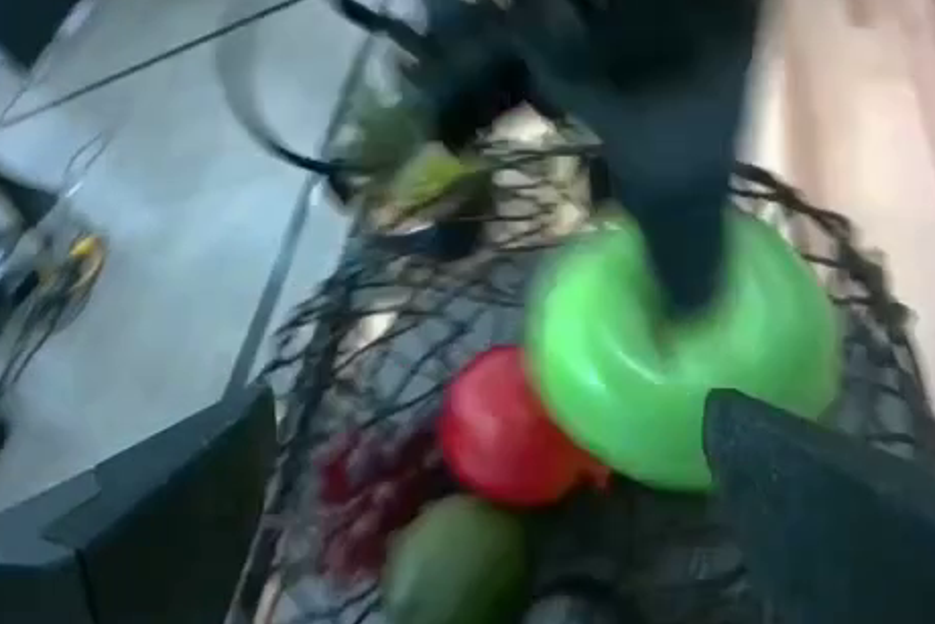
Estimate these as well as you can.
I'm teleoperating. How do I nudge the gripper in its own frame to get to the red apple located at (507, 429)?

right by 24 mm; down by 108 mm; forward by 175 mm

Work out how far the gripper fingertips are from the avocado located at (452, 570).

roughly 219 mm

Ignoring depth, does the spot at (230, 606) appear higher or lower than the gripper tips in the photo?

lower

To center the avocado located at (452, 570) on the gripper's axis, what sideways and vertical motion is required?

left by 2 mm; down by 164 mm

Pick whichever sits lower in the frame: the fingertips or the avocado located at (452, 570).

the avocado located at (452, 570)

